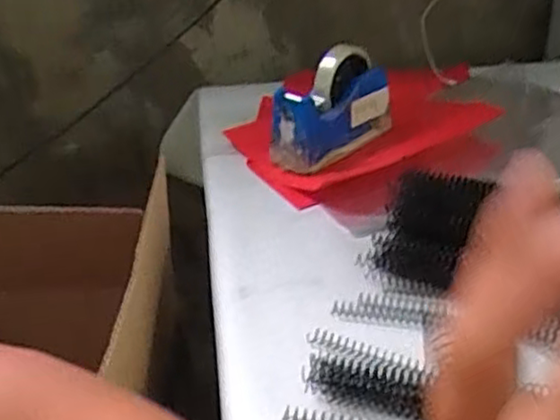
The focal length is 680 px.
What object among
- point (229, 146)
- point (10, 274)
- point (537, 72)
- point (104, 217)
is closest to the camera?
point (104, 217)

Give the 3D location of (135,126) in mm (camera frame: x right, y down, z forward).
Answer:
(-220, -127, 1062)

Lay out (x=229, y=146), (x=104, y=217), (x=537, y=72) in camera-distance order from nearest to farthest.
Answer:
(x=104, y=217)
(x=229, y=146)
(x=537, y=72)

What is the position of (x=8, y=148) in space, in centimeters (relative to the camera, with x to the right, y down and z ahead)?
(-40.8, -9.3, 105.9)

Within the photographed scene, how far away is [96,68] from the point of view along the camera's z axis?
42.10 inches

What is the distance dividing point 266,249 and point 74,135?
53.3cm

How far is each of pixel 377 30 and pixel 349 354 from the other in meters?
0.748

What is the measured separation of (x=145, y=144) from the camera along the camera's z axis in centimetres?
108.6

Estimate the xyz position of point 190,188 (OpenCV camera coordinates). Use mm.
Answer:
(-147, -35, 1138)

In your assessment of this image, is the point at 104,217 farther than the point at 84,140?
No

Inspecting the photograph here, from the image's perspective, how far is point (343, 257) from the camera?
1.984 feet

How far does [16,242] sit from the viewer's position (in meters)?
0.685

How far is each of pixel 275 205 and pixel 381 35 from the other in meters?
0.557

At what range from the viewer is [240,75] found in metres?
1.063

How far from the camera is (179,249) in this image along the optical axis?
3.802 feet

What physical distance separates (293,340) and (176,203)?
25.76 inches

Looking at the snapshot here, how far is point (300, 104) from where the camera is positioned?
2.392 feet

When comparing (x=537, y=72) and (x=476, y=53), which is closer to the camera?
(x=537, y=72)

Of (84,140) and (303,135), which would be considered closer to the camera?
(303,135)

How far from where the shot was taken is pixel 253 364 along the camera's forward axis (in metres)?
0.508

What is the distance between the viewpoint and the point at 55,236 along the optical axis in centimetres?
68.3

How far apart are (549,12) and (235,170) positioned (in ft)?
2.145

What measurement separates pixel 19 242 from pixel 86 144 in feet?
1.317
